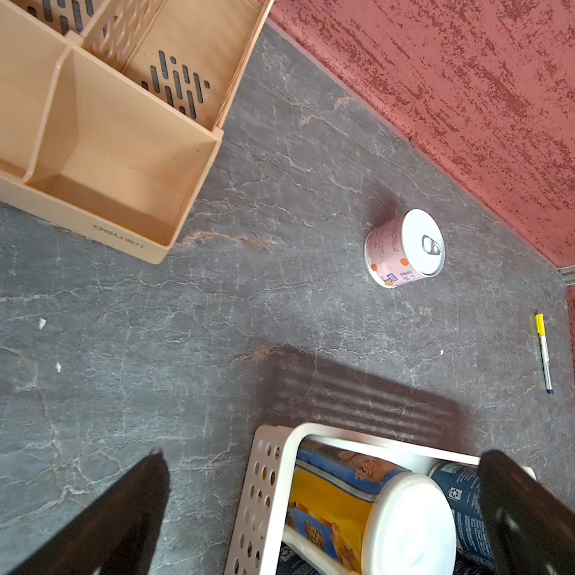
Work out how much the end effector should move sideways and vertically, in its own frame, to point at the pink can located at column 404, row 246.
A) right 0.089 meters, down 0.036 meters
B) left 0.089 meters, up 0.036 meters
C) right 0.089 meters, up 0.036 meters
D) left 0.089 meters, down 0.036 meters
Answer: A
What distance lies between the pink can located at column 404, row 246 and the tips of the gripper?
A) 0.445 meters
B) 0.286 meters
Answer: B
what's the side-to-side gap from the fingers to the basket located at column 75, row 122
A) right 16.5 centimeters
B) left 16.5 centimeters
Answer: B
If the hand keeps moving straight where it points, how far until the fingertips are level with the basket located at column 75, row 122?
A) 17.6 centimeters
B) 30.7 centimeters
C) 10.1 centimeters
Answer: A
